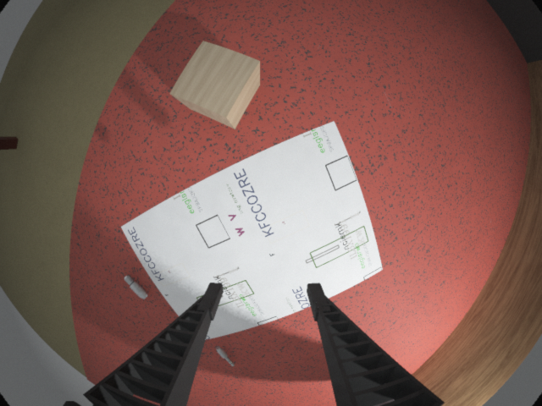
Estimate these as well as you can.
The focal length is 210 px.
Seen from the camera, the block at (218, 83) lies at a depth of fifteen centimetres.
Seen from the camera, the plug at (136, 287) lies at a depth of twenty-three centimetres.
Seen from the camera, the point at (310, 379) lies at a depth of thirty centimetres.
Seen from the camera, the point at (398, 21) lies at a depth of eighteen centimetres.
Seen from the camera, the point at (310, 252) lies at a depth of twenty-four centimetres.
